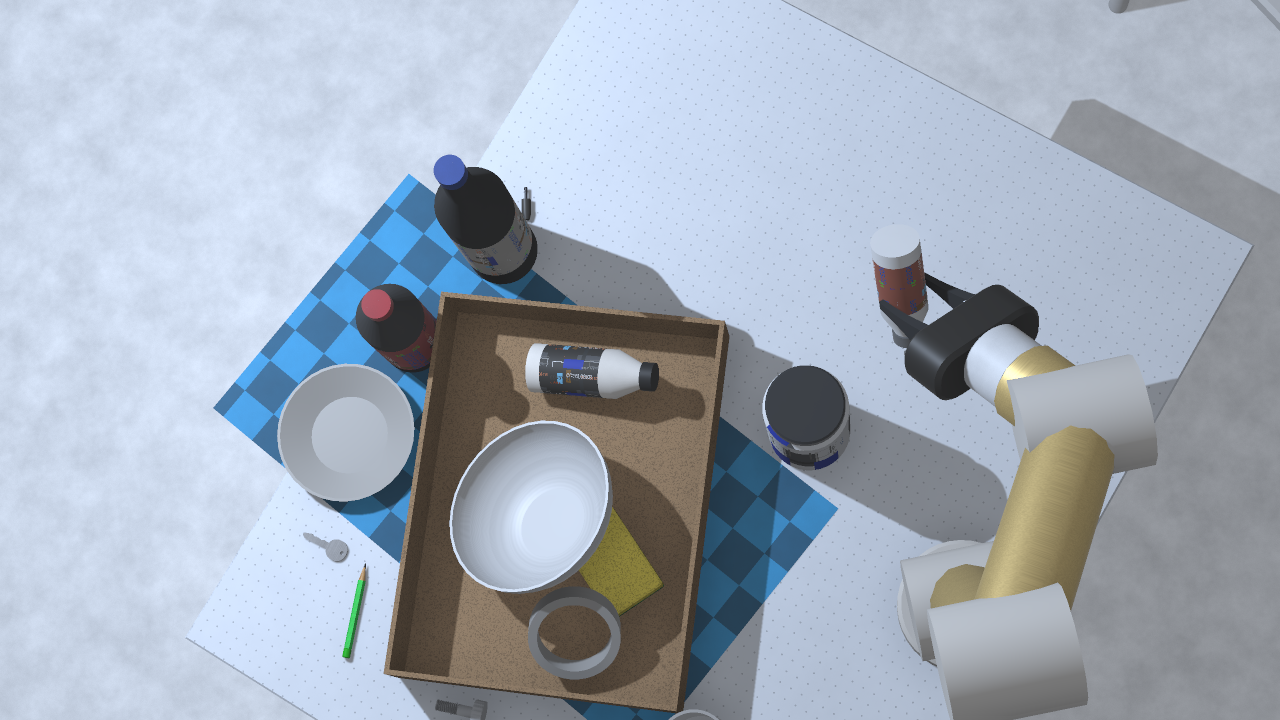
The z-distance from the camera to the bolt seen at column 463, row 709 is 2.17 m.
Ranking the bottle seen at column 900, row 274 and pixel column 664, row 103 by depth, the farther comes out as pixel column 664, row 103.
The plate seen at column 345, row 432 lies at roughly 2.26 m from the camera.
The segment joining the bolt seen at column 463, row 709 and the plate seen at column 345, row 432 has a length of 0.33 m.
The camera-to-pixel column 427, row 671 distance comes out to 2.20 m.
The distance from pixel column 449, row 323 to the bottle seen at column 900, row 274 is 0.52 m.
